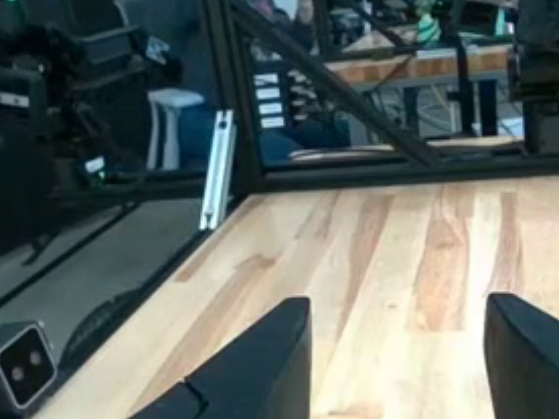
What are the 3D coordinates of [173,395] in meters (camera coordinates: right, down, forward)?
(-0.011, 0.020, 0.072)

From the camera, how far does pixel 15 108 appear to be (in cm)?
78.3

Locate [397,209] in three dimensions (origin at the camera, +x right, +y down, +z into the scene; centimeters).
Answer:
(12.5, 0.0, 68.6)

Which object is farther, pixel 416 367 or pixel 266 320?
pixel 416 367

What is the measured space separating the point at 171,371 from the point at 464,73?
1.380 metres

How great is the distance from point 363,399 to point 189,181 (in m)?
0.539

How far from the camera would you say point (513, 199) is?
2.168 ft

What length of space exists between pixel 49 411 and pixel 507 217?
1.395 ft

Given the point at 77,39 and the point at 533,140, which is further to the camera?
the point at 77,39

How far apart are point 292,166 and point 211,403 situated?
0.793 metres

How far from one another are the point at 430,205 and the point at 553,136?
16.2 centimetres

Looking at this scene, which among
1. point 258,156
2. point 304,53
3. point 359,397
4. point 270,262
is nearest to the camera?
point 359,397

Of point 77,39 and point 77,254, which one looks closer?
point 77,39

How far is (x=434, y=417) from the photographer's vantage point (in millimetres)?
366

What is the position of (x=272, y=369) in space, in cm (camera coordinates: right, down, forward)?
(-0.1, 1.9, 7.8)

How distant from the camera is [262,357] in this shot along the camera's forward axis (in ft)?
0.271

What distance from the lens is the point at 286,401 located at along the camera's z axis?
8.2cm

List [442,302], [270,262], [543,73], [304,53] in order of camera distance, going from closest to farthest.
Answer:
[442,302]
[270,262]
[543,73]
[304,53]

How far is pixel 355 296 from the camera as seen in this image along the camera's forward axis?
0.520 meters

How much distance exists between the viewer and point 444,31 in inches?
70.26

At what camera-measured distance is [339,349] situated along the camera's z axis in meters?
0.452

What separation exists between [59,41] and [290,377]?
821 millimetres

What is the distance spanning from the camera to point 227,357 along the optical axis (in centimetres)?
8.3
